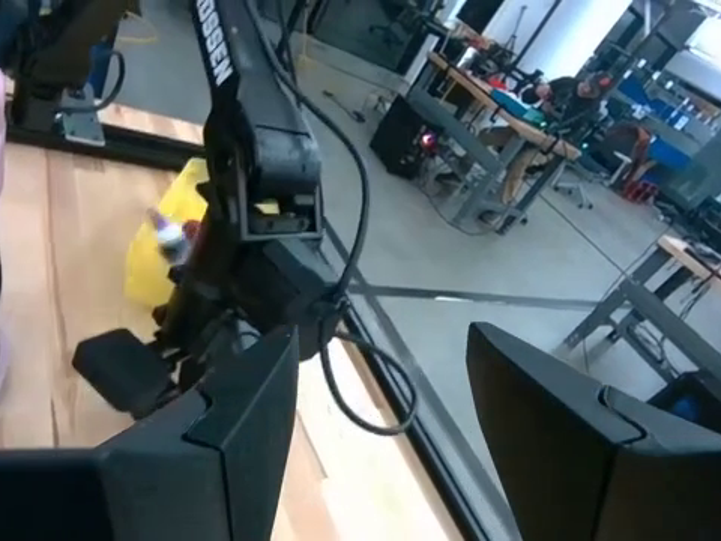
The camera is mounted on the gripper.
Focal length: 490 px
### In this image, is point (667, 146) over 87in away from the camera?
yes

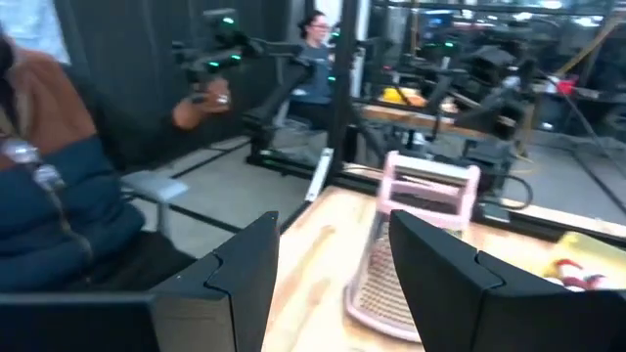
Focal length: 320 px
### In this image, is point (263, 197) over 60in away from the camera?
yes

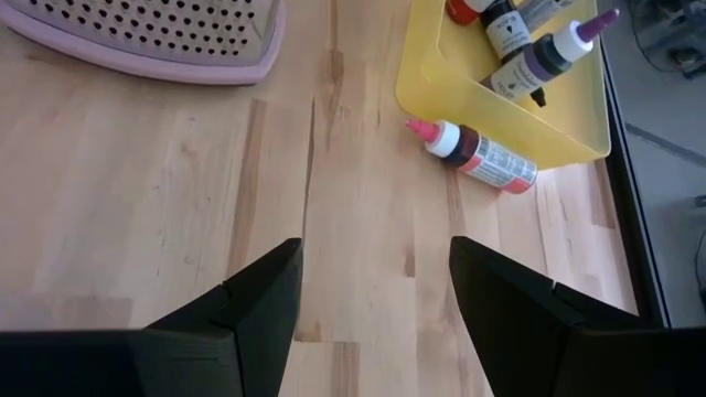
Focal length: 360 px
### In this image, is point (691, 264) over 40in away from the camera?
yes

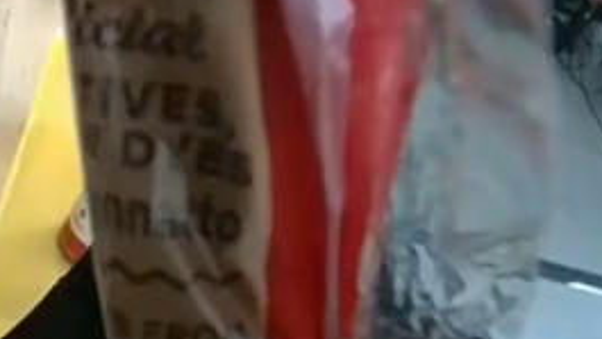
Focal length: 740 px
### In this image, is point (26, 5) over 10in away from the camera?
yes

